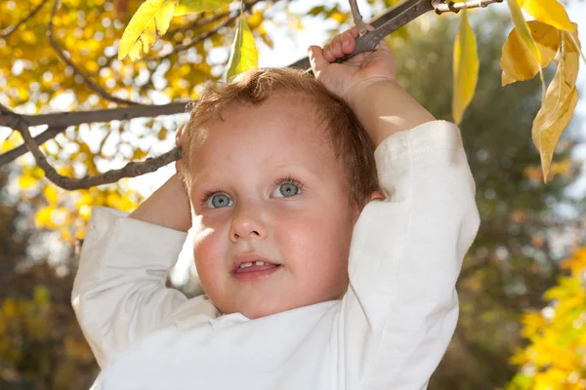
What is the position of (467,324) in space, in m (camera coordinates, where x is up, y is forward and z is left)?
(-1.86, 10.25, -2.50)

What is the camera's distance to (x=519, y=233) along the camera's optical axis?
1181cm

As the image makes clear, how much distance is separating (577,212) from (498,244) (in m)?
1.67

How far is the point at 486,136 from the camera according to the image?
11898mm

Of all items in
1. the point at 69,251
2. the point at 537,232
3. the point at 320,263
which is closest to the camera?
the point at 320,263

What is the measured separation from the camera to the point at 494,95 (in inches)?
473

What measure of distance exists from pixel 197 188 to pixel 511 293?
10667 millimetres

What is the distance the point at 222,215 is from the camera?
3.73 ft

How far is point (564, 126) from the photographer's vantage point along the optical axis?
2.19 feet

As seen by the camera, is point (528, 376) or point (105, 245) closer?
point (105, 245)

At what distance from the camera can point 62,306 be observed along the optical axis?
7.84 meters

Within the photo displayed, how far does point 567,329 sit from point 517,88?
1020 centimetres

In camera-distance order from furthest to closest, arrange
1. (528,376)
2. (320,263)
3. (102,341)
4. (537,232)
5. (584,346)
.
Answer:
(537,232), (528,376), (584,346), (102,341), (320,263)

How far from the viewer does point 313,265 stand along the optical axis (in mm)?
1090

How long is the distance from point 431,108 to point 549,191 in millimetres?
2701

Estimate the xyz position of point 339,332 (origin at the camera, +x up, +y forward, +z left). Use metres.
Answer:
(-0.21, 1.07, -0.07)

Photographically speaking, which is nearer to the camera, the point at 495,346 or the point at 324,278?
the point at 324,278

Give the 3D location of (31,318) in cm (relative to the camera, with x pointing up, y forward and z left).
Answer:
(-143, 824, 302)

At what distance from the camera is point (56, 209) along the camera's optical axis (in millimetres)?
3717

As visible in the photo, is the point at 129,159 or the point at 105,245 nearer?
the point at 105,245

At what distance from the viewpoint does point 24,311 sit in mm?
8219

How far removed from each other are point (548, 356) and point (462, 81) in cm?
236

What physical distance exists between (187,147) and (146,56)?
73.1 inches
